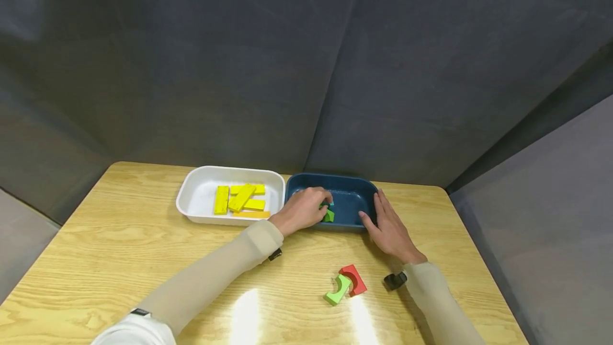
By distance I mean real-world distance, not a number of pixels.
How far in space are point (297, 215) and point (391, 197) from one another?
35.5 cm

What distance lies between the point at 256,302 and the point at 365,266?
25.2 cm

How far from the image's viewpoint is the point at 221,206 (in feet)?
1.920

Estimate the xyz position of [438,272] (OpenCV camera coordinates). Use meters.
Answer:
(0.253, 0.201, 0.422)

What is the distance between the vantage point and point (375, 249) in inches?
22.29

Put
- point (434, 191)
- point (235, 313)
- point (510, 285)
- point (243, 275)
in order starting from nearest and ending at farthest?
1. point (235, 313)
2. point (243, 275)
3. point (510, 285)
4. point (434, 191)

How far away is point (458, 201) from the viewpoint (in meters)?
0.731

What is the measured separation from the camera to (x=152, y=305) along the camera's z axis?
0.321 metres

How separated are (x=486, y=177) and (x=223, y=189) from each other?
0.715m

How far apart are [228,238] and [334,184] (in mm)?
315

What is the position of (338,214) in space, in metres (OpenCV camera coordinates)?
(0.104, 0.123, 0.606)

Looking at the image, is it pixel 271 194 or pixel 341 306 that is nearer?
pixel 341 306

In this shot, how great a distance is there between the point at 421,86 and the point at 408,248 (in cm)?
35.4

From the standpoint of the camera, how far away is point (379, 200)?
574 millimetres

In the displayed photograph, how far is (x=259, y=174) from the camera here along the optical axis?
64.7cm

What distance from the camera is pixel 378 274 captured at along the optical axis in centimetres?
52.7

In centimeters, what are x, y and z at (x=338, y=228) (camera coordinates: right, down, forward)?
(10.1, 15.9, 58.8)

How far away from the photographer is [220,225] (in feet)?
1.846

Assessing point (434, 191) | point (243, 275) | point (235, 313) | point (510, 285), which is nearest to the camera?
point (235, 313)

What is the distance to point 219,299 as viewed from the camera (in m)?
0.461

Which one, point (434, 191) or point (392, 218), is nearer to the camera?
point (392, 218)

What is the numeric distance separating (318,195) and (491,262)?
0.516 m

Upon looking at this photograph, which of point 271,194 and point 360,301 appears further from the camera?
point 271,194
